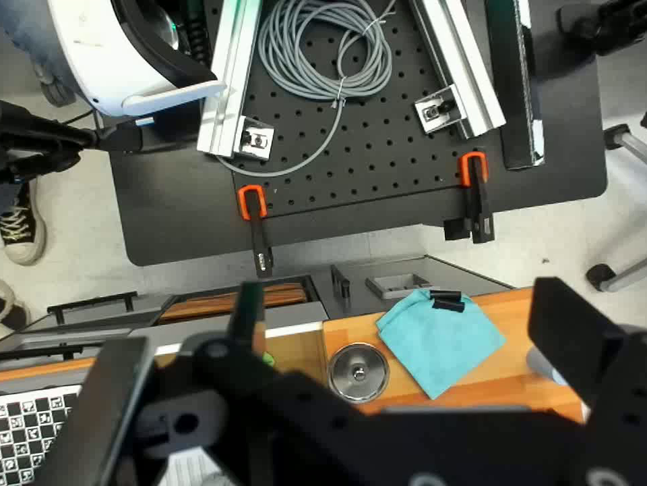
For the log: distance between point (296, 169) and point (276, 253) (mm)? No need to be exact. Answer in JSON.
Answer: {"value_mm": 804}
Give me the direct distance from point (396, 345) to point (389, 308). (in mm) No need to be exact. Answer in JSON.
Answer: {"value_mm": 64}
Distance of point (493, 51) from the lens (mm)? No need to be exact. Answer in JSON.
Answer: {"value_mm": 620}
